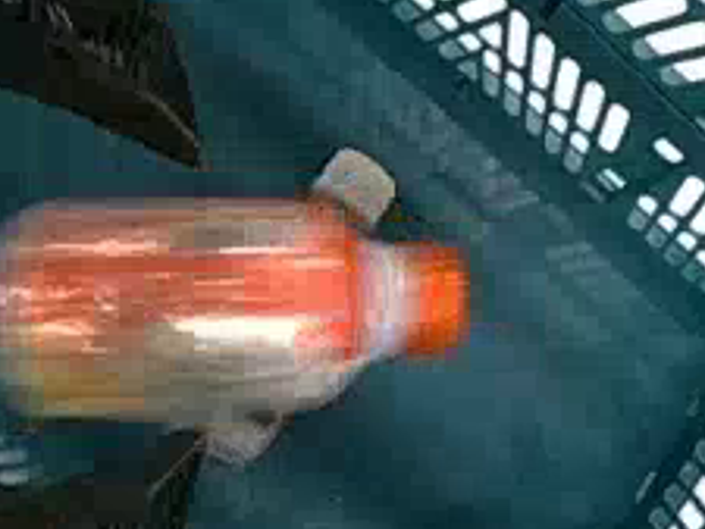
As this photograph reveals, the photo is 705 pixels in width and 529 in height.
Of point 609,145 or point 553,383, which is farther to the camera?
point 553,383

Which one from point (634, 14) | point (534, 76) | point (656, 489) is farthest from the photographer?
point (656, 489)

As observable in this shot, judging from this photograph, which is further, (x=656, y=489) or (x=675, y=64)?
(x=656, y=489)

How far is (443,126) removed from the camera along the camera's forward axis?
1.125 feet

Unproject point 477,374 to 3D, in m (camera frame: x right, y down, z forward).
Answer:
(0.064, 0.055, 0.336)

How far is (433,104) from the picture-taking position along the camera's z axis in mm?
343

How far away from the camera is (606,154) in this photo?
0.295 meters

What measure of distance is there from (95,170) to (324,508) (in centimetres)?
19.0

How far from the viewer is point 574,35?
9.68 inches

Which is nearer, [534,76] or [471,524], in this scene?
[534,76]

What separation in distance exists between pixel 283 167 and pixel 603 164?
0.496ft

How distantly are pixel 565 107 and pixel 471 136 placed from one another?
64 mm

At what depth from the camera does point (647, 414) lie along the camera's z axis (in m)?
0.340

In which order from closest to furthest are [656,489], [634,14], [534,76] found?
[634,14]
[534,76]
[656,489]

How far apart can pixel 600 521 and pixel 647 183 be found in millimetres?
178

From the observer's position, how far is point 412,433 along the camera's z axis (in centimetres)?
33.2

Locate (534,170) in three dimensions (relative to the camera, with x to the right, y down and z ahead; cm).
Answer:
(9.4, -4.8, 34.2)

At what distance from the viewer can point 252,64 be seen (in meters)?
0.338

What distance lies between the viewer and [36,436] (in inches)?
12.60

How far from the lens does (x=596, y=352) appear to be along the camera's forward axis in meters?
0.341

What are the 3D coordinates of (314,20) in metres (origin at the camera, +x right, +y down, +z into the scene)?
(-0.017, -0.119, 0.342)

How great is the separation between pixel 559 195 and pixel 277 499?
205 millimetres
